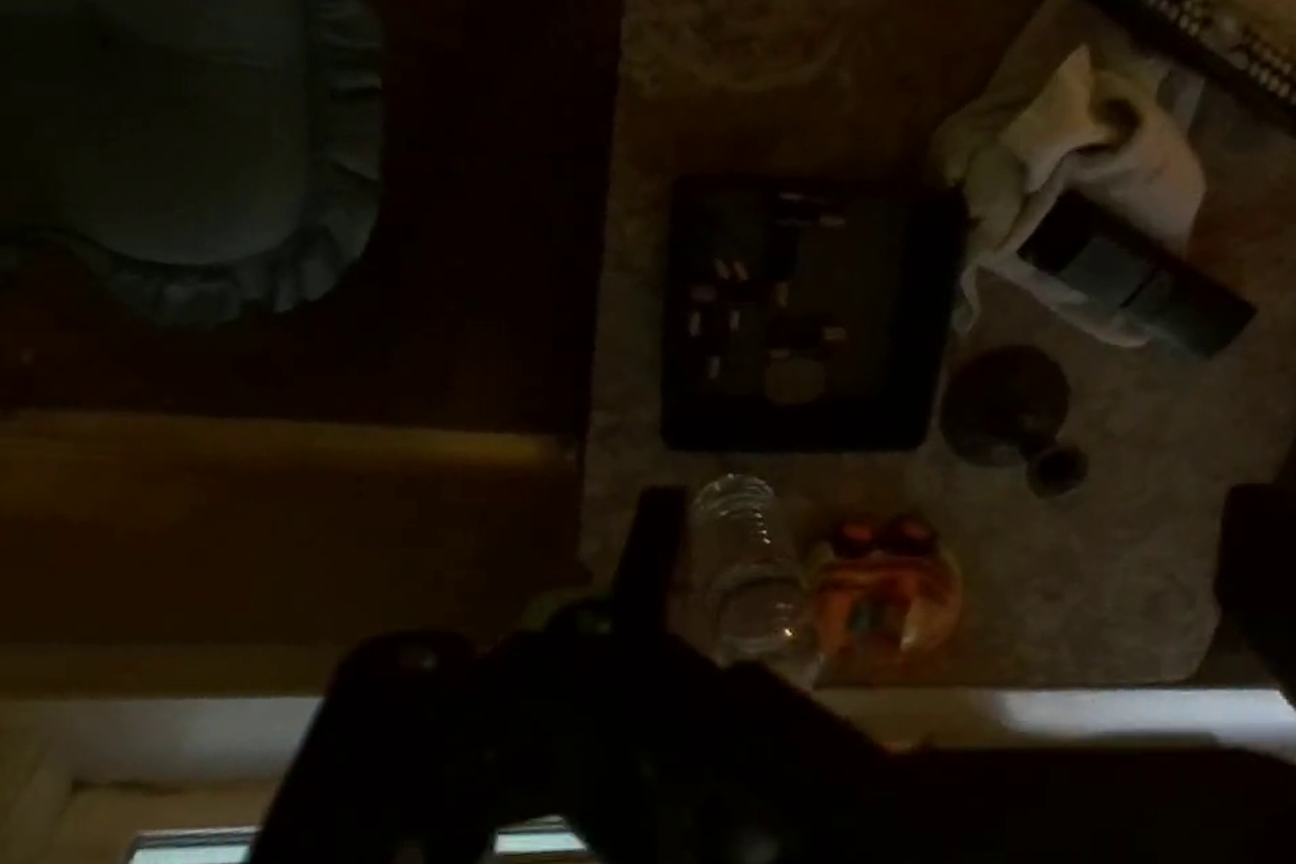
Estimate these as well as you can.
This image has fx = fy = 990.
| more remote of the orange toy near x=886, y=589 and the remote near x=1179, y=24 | the orange toy |
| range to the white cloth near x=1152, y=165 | 56.0 cm |
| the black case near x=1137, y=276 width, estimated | 5.0 cm |
